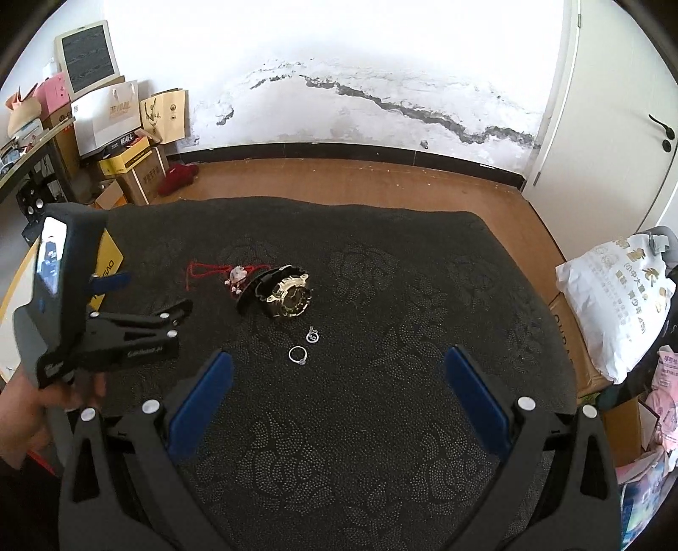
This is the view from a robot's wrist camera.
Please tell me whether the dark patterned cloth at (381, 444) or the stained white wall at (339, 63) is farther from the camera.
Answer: stained white wall
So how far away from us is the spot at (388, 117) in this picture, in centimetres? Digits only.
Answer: 125.2
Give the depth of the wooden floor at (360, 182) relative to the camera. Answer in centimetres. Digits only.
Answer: 131.8
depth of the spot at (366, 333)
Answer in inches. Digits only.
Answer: 11.2
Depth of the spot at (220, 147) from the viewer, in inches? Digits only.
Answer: 55.7
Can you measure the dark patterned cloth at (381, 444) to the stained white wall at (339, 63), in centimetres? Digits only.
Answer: 152.6
